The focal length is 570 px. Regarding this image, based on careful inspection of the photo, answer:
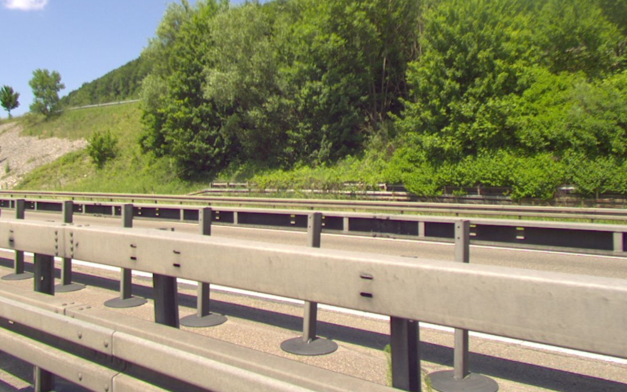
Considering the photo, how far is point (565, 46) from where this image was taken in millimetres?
23210

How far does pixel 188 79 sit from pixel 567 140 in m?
19.3

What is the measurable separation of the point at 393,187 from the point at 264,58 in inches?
372

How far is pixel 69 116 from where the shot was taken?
64465 mm

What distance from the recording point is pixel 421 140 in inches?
954

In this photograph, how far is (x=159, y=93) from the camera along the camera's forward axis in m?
35.3

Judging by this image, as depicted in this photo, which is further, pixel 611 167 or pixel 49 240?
pixel 611 167

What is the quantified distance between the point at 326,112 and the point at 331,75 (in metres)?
1.80

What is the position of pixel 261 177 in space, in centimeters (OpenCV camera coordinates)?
(-274, -94, 2933)

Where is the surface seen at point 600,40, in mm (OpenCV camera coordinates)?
(11296, -6041, 23525)

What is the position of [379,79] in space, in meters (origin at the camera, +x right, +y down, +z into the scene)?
(3.88, -6.75, 34.04)

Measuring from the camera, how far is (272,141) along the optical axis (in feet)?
98.3

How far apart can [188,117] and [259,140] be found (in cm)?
430

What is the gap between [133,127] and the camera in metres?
50.3

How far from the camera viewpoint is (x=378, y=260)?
10507mm

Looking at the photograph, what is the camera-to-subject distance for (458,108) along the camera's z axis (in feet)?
74.1

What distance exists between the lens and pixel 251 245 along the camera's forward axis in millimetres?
12767

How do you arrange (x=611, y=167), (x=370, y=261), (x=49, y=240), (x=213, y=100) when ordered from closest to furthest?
(x=49, y=240), (x=370, y=261), (x=611, y=167), (x=213, y=100)

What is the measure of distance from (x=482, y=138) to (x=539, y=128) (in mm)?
2056

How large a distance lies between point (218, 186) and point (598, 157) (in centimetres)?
1799

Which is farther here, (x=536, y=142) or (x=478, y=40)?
(x=478, y=40)

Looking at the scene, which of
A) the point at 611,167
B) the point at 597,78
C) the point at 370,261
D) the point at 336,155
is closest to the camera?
the point at 370,261

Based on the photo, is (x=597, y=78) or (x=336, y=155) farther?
(x=336, y=155)
